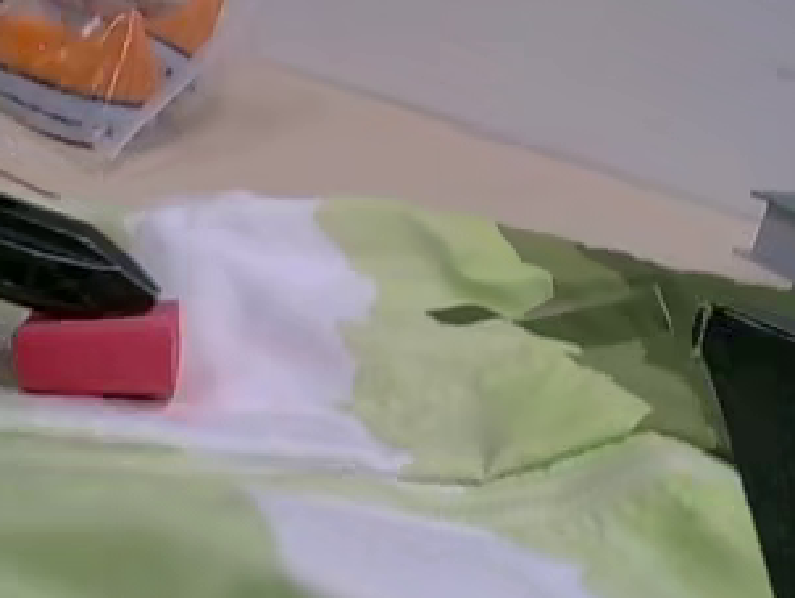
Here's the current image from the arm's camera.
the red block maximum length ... 0.05 metres
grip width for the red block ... 0.02 metres
